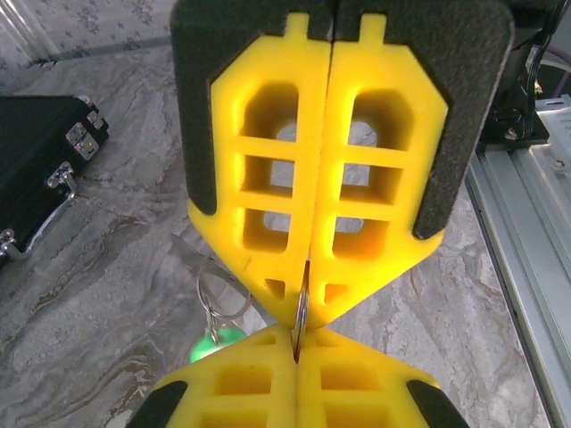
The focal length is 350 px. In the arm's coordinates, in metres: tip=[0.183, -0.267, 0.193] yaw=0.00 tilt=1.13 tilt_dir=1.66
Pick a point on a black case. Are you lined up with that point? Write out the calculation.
Black case: at (50, 134)
Where the gripper would land if lowered vertically: (294, 346)
Gap right in the image ≈ -0.293 m
Gap up in the image ≈ 0.278 m
Image right, in the arm's axes = (cos(yaw), sin(yaw)) = (cos(0.00), sin(0.00)) = (1.000, 0.000)
Image up, in the arm's axes = (-sin(yaw), cos(yaw)) = (0.000, 1.000)
Move = gap right × image right + gap up × image up = -0.293 × (1.000, 0.000) + 0.278 × (0.000, 1.000) = (-0.293, 0.278) m
New position = tip + move = (0.183, -0.267) + (-0.293, 0.278) = (-0.110, 0.011) m
Distance to move = √((-0.293)² + 0.278²) = 0.404 m
Lined up (within 0.02 m)? 0.404 ≥ 0.02, so no
